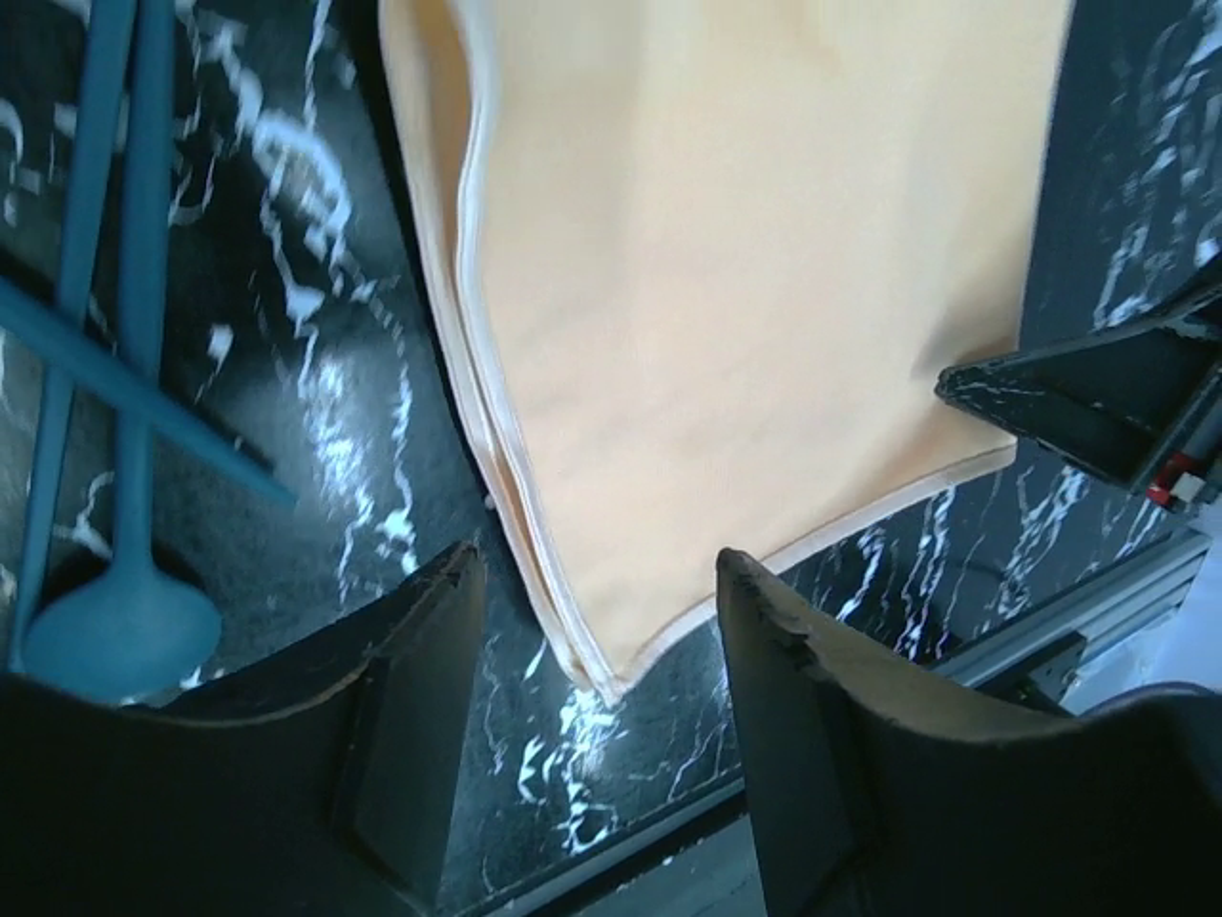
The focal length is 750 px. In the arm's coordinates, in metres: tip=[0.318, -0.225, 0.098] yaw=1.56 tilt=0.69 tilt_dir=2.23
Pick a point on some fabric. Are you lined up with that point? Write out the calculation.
Fabric: pixel (718, 228)
Going straight down, the gripper lands at: (444, 419)
Gap right in the image ≈ 0.093 m
Gap up in the image ≈ 0.048 m
Image right, in the arm's axes = (cos(yaw), sin(yaw)) = (cos(1.56), sin(1.56)) = (0.011, 1.000)
Image up, in the arm's axes = (-sin(yaw), cos(yaw)) = (-1.000, 0.011)
Move = gap right · image right + gap up · image up = 0.093 · (0.011, 1.000) + 0.048 · (-1.000, 0.011) = (-0.047, 0.094) m
New position = tip + move = (0.318, -0.225) + (-0.047, 0.094) = (0.271, -0.131) m
Length of the move = √((-0.047)² + 0.094²) = 0.105 m
Lined up (within 0.02 m)? 0.105 ≥ 0.02, so no
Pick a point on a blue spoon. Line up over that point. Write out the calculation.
Blue spoon: pixel (134, 631)
Going straight down, the gripper lands at: (444, 419)
Gap right in the image ≈ -0.087 m
Gap up in the image ≈ -0.033 m
Image right, in the arm's axes = (cos(yaw), sin(yaw)) = (cos(1.56), sin(1.56)) = (0.011, 1.000)
Image up, in the arm's axes = (-sin(yaw), cos(yaw)) = (-1.000, 0.011)
Move = gap right · image right + gap up · image up = -0.087 · (0.011, 1.000) + (-0.033) · (-1.000, 0.011) = (0.032, -0.087) m
New position = tip + move = (0.318, -0.225) + (0.032, -0.087) = (0.350, -0.312) m
Length of the move = √(0.032² + (-0.087)²) = 0.093 m
Lined up before moving (within 0.02 m)? 0.093 ≥ 0.02, so no
